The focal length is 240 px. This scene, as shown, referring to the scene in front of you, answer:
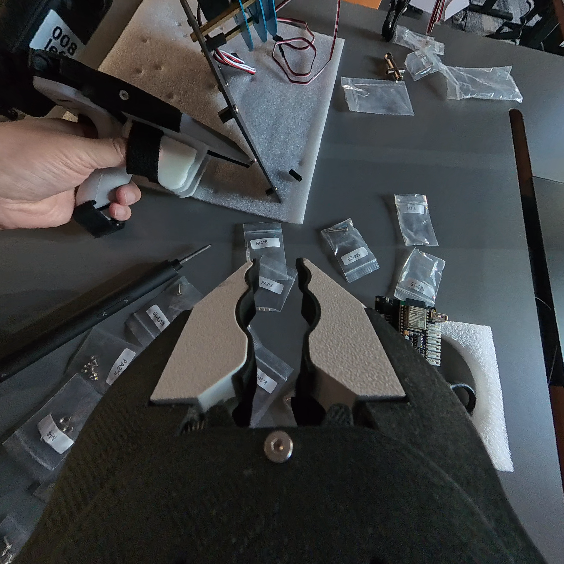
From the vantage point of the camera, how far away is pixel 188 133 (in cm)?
18.8

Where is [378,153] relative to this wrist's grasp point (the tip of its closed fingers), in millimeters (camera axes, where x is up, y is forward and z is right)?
(146, 139, 121)

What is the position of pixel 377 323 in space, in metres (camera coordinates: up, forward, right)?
(-0.015, 0.087, 0.035)

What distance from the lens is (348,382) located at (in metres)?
0.067

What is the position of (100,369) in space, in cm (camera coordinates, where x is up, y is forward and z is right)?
(-7.2, 19.5, -14.9)

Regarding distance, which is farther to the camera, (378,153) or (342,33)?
(342,33)

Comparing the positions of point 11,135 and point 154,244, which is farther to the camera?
point 154,244

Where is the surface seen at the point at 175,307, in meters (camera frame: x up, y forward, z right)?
(-0.023, 0.214, -0.097)

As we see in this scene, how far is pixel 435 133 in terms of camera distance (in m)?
0.311

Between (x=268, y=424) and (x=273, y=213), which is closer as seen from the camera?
(x=268, y=424)

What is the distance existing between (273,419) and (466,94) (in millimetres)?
475

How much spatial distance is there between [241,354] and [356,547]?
49 millimetres

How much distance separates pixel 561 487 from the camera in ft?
0.667

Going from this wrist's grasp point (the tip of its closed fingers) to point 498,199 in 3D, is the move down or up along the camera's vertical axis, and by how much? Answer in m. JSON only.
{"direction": "up", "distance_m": 0.088}

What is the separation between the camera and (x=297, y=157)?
0.275 m

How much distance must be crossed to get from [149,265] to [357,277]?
20.4 centimetres

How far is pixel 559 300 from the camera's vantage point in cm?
25.7

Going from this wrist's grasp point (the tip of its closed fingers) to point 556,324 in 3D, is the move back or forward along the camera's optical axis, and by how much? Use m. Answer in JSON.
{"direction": "forward", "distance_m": 0.095}

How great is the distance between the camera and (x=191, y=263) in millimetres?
229

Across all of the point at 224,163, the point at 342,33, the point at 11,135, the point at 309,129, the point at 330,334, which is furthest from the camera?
the point at 342,33

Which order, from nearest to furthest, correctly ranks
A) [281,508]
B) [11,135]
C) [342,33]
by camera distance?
[281,508], [11,135], [342,33]

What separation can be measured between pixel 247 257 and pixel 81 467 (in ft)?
0.636

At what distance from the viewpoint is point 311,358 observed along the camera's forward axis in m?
0.074

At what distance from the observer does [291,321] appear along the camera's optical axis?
0.731ft

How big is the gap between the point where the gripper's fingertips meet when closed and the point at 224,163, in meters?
0.173

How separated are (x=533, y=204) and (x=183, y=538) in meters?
0.438

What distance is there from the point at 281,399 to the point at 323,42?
464 mm
